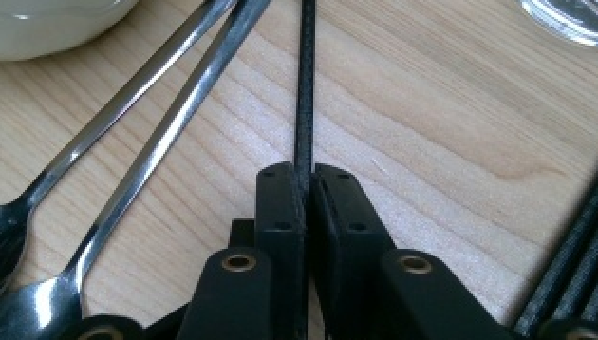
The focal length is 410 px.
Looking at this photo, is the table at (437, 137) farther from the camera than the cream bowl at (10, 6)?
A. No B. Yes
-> B
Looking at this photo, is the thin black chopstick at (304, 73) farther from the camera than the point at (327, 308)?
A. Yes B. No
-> A
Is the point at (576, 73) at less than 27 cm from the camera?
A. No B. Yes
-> B
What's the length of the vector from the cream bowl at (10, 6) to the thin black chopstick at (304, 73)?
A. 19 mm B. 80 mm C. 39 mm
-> B
